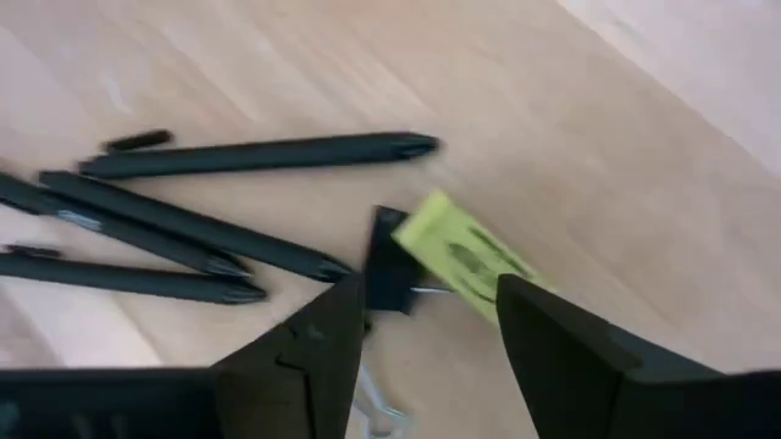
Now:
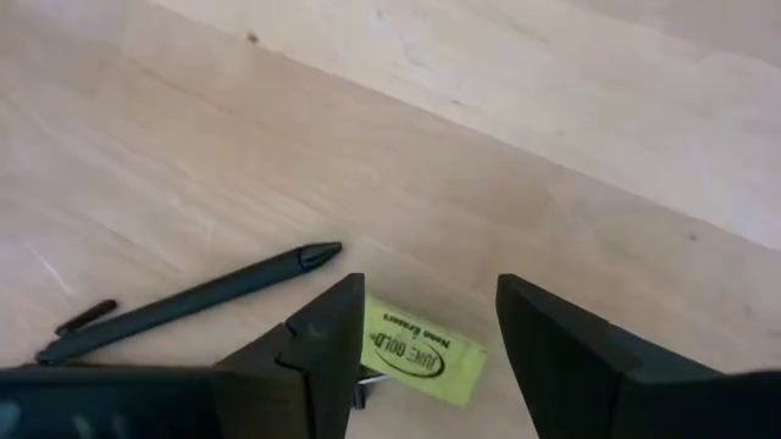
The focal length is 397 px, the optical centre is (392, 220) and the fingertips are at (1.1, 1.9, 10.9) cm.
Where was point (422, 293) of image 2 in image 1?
[510, 216]
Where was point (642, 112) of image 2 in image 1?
out of view
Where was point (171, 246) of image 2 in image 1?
[246, 92]
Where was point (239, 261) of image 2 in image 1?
[317, 128]
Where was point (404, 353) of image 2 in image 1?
[477, 270]
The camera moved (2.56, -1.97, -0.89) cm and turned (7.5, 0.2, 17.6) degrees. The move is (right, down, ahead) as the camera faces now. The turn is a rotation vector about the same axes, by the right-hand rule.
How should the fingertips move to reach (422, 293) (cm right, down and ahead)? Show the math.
Match in image 1: (510, 216)
Lens distortion: small
With the camera's turn undone = (510, 216) rotated by (-7.5, -0.2, -17.6) degrees = (510, 232)
Parallax in x = 510 - 422 = 88 px
Pixels from centre = 510 - 392 = 118 px
Depth = (focal length × move right - pixels from centre × move ahead) / parallax = (397 × 2.56 - 118 × (-0.89)) / 88 = (1016.32 - (-105.02)) / 88 = 1121.34 / 88 = 12.7 cm
Right of the camera = (x - centre x) × depth / focal length = (422 - 392) × 12.7 / 397 = 1.0 cm
Down from the camera = (y - centre y) × depth / focal length = (293 - 220) × 12.7 / 397 = 2.3 cm
Offset = (right, down, depth) - fingertips = (1.0, 2.3, 12.7) - (1.1, 1.9, 10.9) = (-0.1, 0.4, 1.8) cm
Is that point where the fingertips would close? no
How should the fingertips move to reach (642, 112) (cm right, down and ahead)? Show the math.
Match in image 1: out of view, so can't triangulate
Estimated depth ≈ 11.4 cm
Right of the camera = (x - centre x) × depth / focal length = (642 - 392) × 11.4 / 397 = 7.2 cm
Down from the camera = (y - centre y) × depth / focal length = (112 - 220) × 11.4 / 397 = -3.1 cm
Offset = (right, down, depth) - fingertips = (7.2, -3.1, 11.4) - (1.1, 1.9, 10.9) = (6.1, -5.0, 0.5) cm
Is that point where the fingertips would close? no
